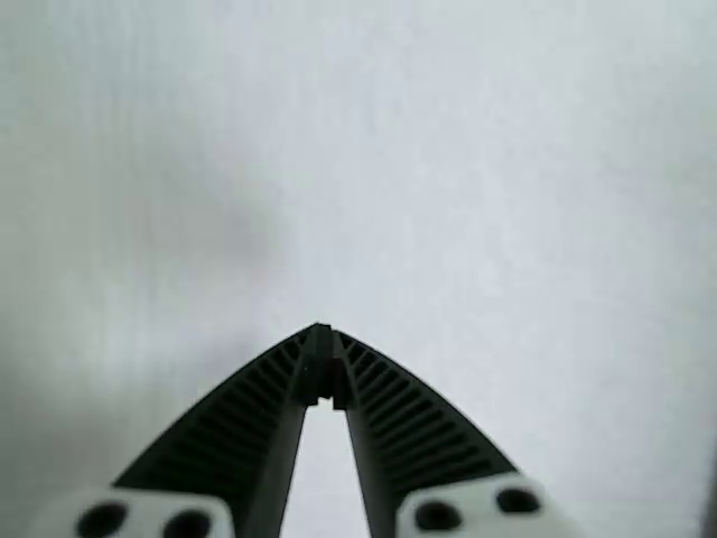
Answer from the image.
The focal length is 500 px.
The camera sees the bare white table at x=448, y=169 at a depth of 16.1 cm.
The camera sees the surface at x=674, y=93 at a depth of 15.7 cm.
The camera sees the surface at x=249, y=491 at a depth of 8.1 cm.
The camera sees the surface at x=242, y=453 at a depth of 8.8 cm.
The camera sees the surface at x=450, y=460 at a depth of 8.8 cm.
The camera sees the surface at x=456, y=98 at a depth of 15.7 cm.
